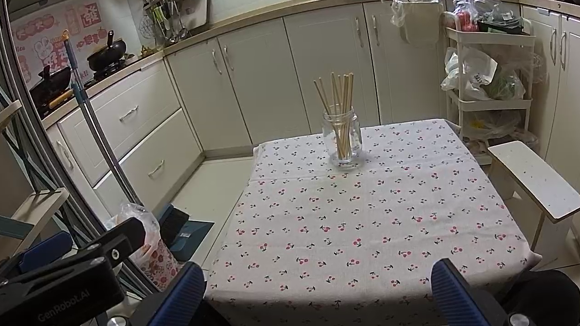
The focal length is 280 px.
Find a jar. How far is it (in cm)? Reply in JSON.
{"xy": [342, 132], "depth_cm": 59.1}
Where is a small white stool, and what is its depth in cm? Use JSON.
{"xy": [515, 163], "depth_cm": 74.6}
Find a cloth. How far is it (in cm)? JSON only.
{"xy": [324, 250], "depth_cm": 44.1}
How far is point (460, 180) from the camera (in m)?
0.500
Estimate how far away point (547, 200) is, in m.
0.596
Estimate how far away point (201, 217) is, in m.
1.299
